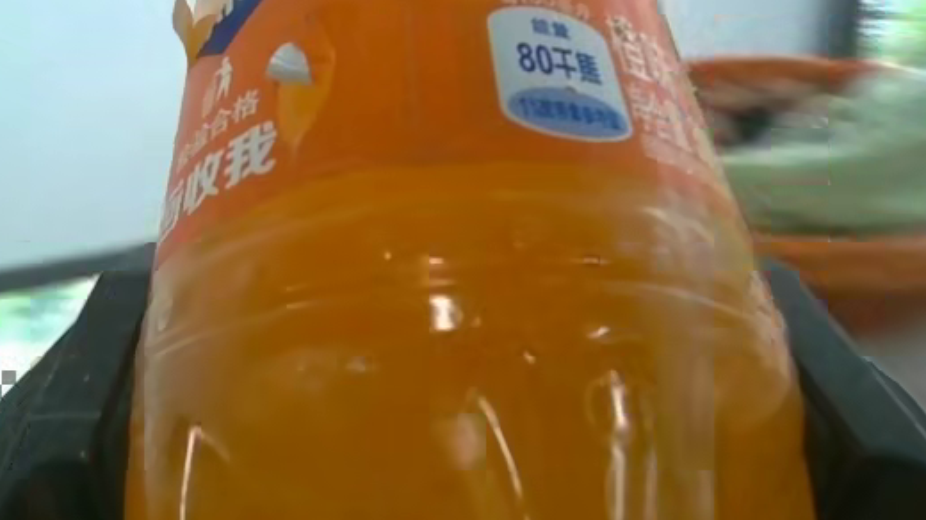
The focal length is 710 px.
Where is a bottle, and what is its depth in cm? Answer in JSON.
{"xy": [476, 72], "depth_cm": 5.9}
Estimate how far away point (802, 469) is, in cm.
6.1
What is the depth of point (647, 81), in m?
0.065
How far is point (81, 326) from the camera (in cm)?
6.8
